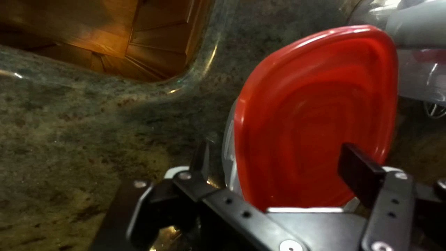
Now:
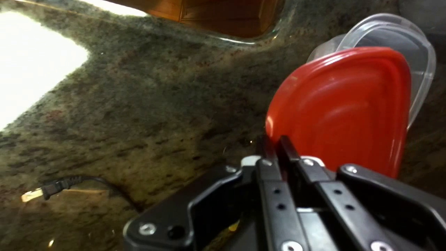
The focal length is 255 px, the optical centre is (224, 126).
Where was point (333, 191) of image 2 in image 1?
on the gripper
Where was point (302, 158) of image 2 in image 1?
moved
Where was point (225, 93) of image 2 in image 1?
[112, 156]
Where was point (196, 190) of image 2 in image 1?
on the gripper
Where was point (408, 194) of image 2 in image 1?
on the gripper
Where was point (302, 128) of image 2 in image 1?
moved
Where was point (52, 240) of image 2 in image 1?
out of view
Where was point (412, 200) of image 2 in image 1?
on the gripper
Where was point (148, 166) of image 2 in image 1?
out of view
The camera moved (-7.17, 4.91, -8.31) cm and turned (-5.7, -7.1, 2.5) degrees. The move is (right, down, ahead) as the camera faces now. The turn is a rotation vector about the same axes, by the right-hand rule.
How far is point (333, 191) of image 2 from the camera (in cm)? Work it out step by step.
In image 1: it moves with the camera, so can't triangulate
Estimated depth: about 9.7 cm
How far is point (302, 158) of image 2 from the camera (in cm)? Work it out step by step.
In image 1: it moved, so can't triangulate
Estimated depth: about 13.3 cm
